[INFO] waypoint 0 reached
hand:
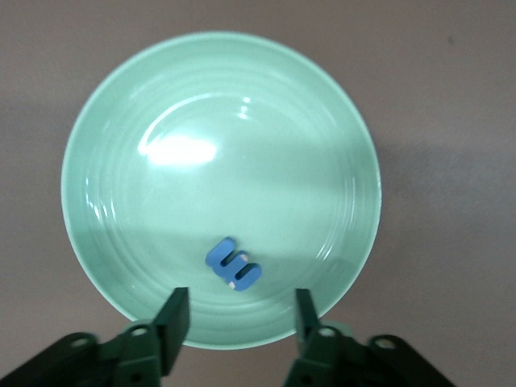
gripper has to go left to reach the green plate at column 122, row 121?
Yes
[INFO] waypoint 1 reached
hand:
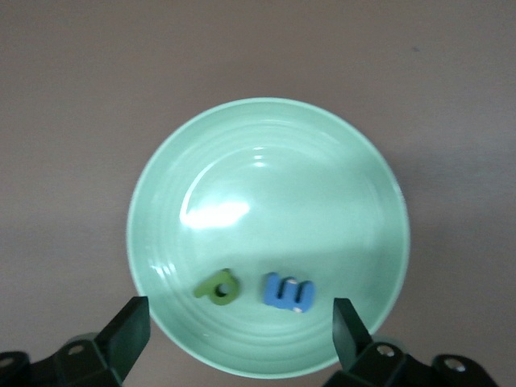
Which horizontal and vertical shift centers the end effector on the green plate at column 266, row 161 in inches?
0.6 inches to the right, then 3.2 inches up
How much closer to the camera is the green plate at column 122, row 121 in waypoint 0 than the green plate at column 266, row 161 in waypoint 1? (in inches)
1.7 inches
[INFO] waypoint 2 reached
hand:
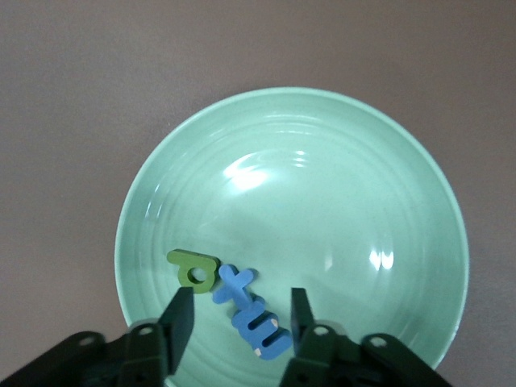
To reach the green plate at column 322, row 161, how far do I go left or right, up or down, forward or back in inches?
1.9 inches to the right, then 3.2 inches up, then 1.4 inches forward
